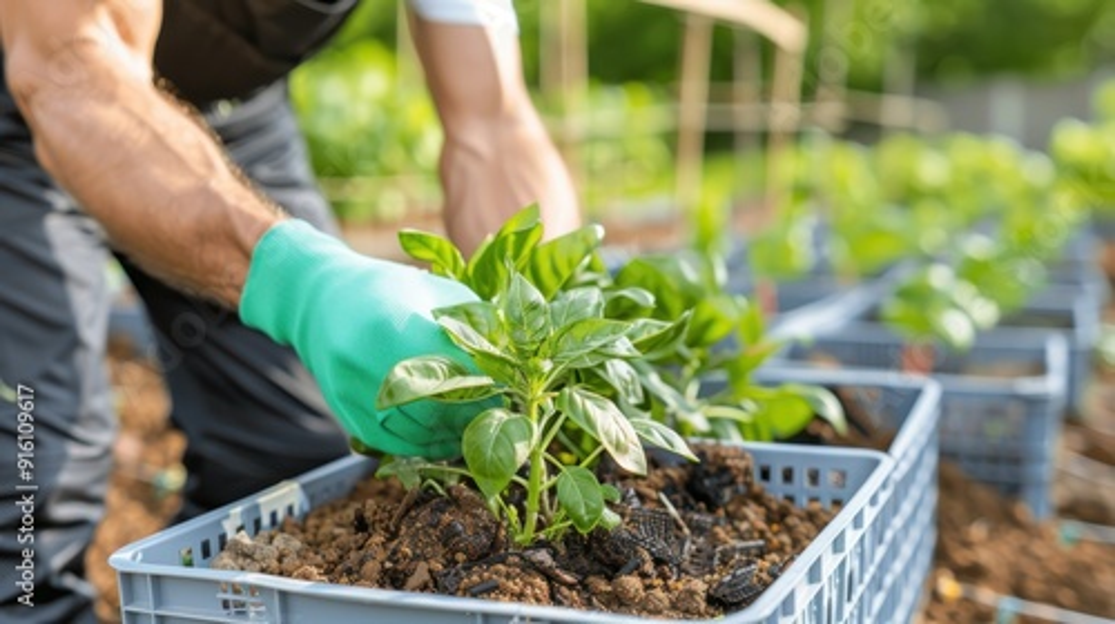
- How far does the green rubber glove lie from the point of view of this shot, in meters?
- Around 1.33 m
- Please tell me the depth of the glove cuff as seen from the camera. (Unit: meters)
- Around 1.37 m
